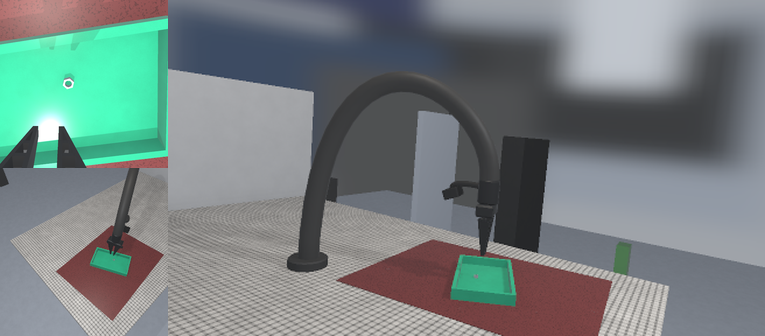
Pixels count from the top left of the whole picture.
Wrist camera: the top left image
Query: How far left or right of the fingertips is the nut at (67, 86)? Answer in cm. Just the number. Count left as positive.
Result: -1.5
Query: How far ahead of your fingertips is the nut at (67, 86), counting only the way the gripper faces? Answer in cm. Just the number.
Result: 5.9
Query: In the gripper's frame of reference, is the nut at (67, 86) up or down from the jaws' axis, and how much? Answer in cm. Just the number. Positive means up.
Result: +1.1
